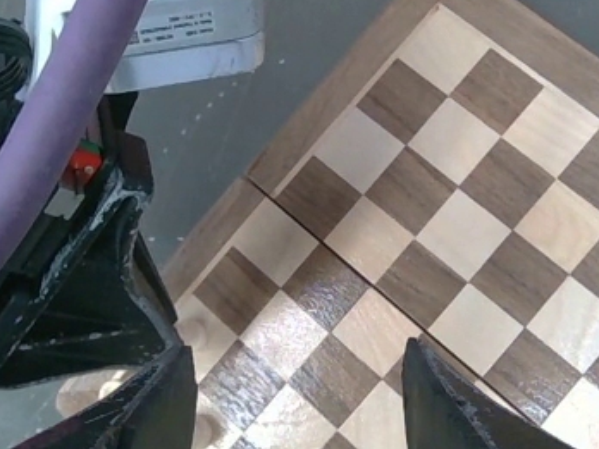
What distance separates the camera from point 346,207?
310 mm

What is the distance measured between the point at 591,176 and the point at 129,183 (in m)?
0.21

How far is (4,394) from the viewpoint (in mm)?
353

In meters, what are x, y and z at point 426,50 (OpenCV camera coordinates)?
(0.059, -0.080, 0.318)

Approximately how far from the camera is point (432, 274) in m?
0.30

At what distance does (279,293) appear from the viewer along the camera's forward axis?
1.011 feet

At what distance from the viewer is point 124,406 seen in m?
0.10

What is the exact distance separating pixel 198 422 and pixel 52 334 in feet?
0.34

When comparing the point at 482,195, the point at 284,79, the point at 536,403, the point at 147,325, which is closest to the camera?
the point at 147,325

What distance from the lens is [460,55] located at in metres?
0.31

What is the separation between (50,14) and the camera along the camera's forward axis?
0.13 meters

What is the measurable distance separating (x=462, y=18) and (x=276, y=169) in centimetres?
11.1

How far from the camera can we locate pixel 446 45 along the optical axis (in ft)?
1.04

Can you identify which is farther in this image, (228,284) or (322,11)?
(322,11)

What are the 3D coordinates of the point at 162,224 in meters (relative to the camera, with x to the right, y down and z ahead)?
(-0.071, 0.000, 0.354)

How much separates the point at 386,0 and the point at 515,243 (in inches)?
5.71

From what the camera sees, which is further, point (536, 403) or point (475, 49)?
point (475, 49)

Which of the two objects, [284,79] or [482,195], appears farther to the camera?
[284,79]

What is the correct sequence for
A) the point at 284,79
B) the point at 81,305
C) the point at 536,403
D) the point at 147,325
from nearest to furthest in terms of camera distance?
the point at 81,305
the point at 147,325
the point at 536,403
the point at 284,79

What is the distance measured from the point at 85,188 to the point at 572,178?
0.21 meters

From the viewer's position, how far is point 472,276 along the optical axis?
0.960ft

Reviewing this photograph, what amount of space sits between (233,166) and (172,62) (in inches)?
7.59

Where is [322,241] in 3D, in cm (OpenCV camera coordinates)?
(1.1, 0.8, 30.9)
